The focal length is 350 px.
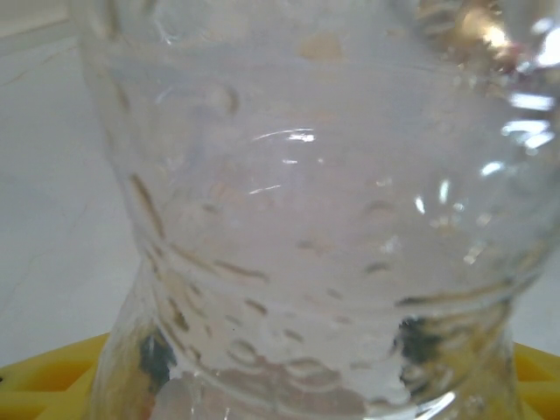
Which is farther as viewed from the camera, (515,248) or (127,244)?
(515,248)

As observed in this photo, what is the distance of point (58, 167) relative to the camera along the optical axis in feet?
0.96

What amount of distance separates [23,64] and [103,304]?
22.7 centimetres

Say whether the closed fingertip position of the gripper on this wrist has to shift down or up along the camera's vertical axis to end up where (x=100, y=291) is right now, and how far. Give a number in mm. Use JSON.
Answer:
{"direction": "down", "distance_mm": 32}

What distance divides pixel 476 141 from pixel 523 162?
0.05 m

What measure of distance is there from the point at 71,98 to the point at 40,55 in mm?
51

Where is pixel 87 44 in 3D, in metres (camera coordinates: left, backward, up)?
(0.180, -0.319, 0.155)

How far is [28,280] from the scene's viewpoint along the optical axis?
10.66 inches

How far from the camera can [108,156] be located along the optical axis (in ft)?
0.99

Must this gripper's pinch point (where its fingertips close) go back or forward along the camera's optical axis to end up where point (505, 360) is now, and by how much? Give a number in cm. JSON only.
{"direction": "back", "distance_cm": 2.3}

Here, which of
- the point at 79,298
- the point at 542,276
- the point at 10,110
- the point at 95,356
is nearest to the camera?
the point at 95,356

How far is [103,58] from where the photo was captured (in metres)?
0.32

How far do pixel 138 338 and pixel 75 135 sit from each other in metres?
0.28

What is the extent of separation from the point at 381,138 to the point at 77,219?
0.29 meters

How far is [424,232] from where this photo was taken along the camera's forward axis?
32.9 centimetres

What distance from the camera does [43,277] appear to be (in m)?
0.27

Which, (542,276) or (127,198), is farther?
(542,276)

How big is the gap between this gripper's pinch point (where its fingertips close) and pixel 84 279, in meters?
0.24

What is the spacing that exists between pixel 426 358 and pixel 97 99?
333 millimetres

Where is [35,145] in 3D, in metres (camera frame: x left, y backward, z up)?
(0.211, -0.293, 0.055)

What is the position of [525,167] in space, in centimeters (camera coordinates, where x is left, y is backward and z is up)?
(-25.2, -35.0, 4.3)

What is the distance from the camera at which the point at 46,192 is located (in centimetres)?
28.6

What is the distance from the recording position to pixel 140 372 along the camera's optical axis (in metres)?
0.08

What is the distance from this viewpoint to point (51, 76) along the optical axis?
1.010 ft

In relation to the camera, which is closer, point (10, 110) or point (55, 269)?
point (55, 269)

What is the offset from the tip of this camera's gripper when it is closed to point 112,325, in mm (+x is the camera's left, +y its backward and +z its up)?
(136, -179, -57)

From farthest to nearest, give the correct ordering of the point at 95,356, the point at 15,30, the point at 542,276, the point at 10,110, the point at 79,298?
1. the point at 542,276
2. the point at 15,30
3. the point at 10,110
4. the point at 79,298
5. the point at 95,356
